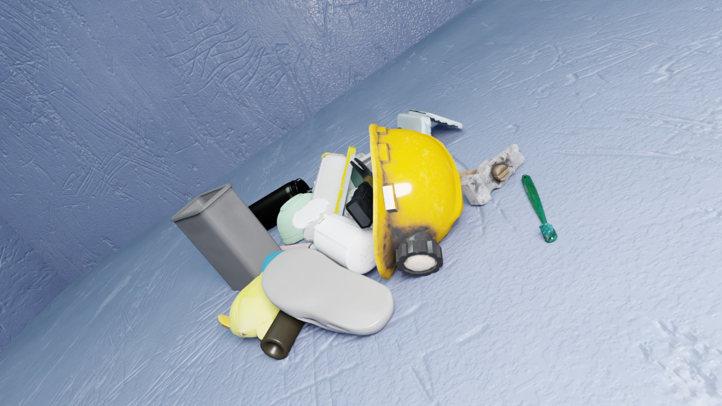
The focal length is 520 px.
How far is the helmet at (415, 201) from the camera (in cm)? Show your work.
Edges: (382, 126), (387, 278)
True size across the line of sight ≈ 23.6 cm
Size in the image = √((387 - 382)² + (278 - 126)²) = 152 px
Depth = focal length × true size / size in the image = 520 × 23.6 / 152 = 80.7 cm
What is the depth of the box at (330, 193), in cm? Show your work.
Edges: (330, 153), (330, 253)
True size across the line of sight ≈ 21.4 cm
Size in the image = 253 - 153 = 100 px
Depth = focal length × true size / size in the image = 520 × 21.4 / 100 = 111.3 cm
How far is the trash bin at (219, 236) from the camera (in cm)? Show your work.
Edges: (194, 198), (259, 274)
True size across the line of sight ≈ 22.0 cm
Size in the image = √((259 - 194)² + (274 - 198)²) = 100 px
Depth = focal length × true size / size in the image = 520 × 22.0 / 100 = 114.4 cm
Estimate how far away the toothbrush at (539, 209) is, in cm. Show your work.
Edges: (522, 175), (553, 241)
True size across the line of sight ≈ 10.1 cm
Size in the image = √((553 - 522)² + (241 - 175)²) = 73 px
Depth = focal length × true size / size in the image = 520 × 10.1 / 73 = 71.9 cm
